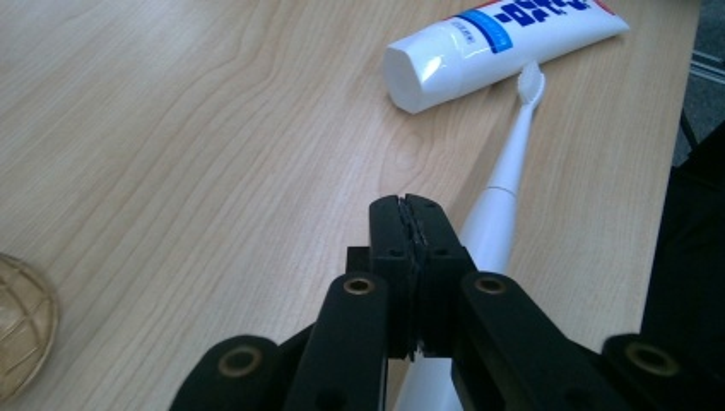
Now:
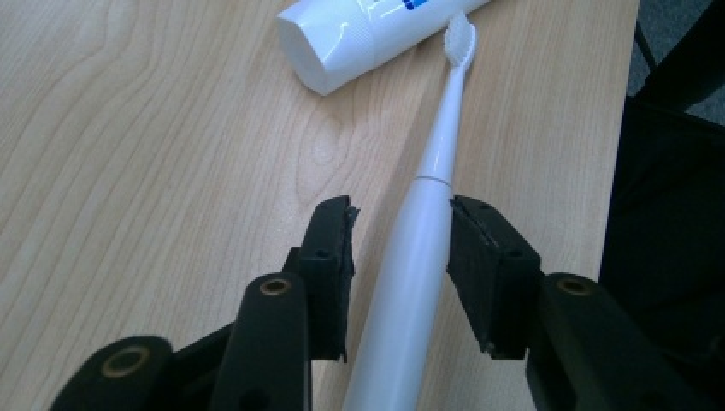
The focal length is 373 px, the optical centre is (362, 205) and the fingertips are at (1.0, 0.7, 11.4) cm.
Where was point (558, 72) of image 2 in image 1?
[613, 121]
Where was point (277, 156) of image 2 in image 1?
[366, 159]
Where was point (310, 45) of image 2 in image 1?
[413, 70]
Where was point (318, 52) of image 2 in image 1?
[419, 76]
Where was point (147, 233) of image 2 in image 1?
[250, 207]
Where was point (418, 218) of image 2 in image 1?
[488, 217]
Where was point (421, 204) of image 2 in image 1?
[490, 209]
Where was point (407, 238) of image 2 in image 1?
[479, 231]
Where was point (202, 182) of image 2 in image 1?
[301, 171]
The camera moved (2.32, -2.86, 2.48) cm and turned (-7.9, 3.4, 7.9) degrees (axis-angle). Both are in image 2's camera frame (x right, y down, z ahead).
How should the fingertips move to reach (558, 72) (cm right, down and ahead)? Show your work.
Match in image 1: (613, 121)
Lens distortion: small
With the camera's turn undone = (613, 121) rotated by (7.9, -3.4, -7.9) degrees = (576, 36)
Parallax in y = 36 - 72 = -36 px
Pixels from centre = 36 - 205 = -169 px
Depth = (focal length * move down - pixels from centre * move ahead) / parallax = (373 * (-2.86) - (-169) * 2.48) / (-36) = (-1066.78 - (-419.12)) / (-36) = -647.66 / (-36) = 18.0 cm
Right of the camera = (x - centre x) * depth / focal length = (558 - 362) * 18.0 / 373 = 9.5 cm
Down from the camera = (y - centre y) * depth / focal length = (72 - 205) * 18.0 / 373 = -6.4 cm
Offset = (right, down, depth) - fingertips = (9.5, -6.4, 18.0) - (1.0, 0.7, 11.4) = (8.5, -7.1, 6.6) cm
Would closing now pinch that exact spot? no
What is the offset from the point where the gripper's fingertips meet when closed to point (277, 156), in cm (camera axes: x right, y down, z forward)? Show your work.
Match in image 1: (366, 159)
Lens distortion: small
With the camera's turn undone = (366, 159) rotated by (7.9, -3.4, -7.9) degrees = (334, 107)
Parallax in x = 334 - 277 = 57 px
Pixels from centre = 334 - 362 = -28 px
Depth = (focal length * move right - pixels from centre * move ahead) / parallax = (373 * 2.32 - (-28) * 2.48) / 57 = (865.36 - (-69.44)) / 57 = 934.8 / 57 = 16.4 cm
Right of the camera = (x - centre x) * depth / focal length = (277 - 362) * 16.4 / 373 = -3.7 cm
Down from the camera = (y - centre y) * depth / focal length = (156 - 205) * 16.4 / 373 = -2.2 cm
Offset = (right, down, depth) - fingertips = (-3.7, -2.2, 16.4) - (1.0, 0.7, 11.4) = (-4.7, -2.9, 5.0) cm
Would closing now pinch that exact spot? no
